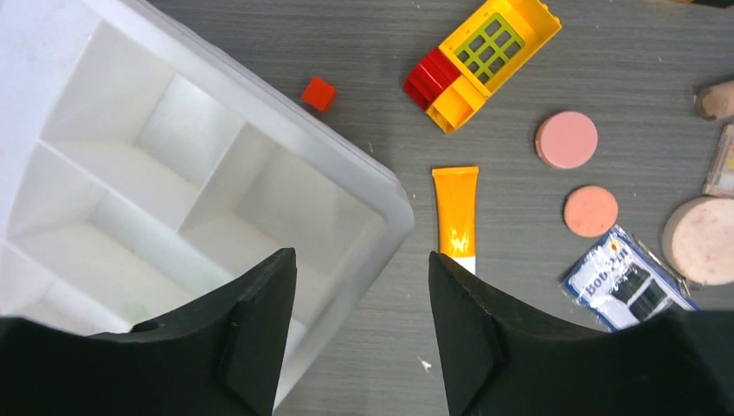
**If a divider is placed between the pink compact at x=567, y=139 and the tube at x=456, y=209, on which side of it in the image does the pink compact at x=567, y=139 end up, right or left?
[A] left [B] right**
B

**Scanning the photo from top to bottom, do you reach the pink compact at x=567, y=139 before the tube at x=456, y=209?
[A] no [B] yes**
B

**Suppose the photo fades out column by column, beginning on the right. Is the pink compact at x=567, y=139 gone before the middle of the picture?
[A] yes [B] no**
A

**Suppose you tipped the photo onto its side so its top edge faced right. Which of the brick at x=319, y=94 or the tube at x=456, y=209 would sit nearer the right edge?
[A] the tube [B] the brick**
B

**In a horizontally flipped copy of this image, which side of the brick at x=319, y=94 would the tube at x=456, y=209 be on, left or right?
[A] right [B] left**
B

